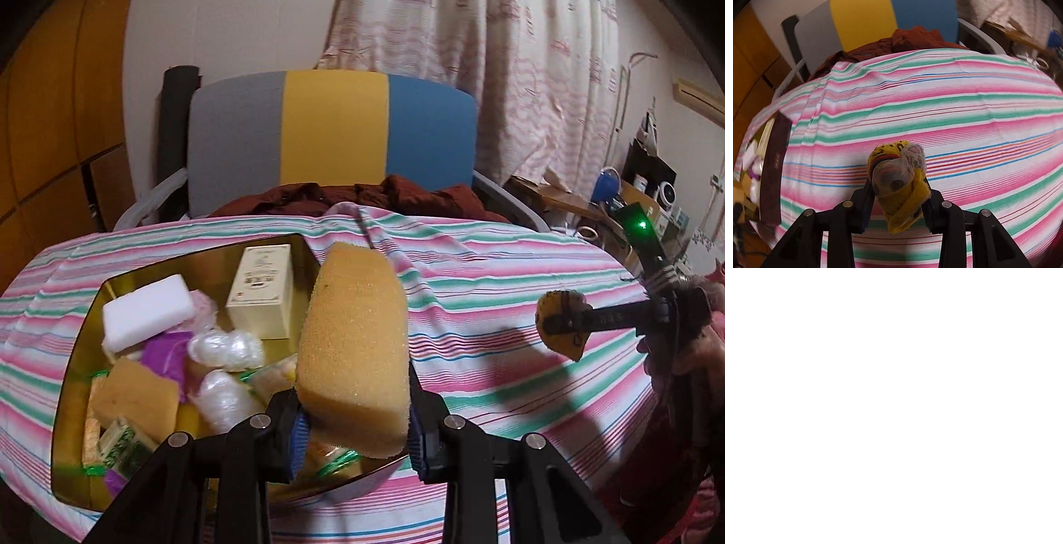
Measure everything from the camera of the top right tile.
Along the viewing direction, how far away is point (905, 126)? -> Approx. 20 cm.
Which has more distance from the camera: point (957, 175) or the striped tablecloth seen at (940, 112)? -> The striped tablecloth seen at (940, 112).
Please estimate how far the striped tablecloth seen at (940, 112) lies from point (967, 182). -> Approx. 11 cm.
what is distance of point (915, 197) to the camera -> Approx. 8 cm.
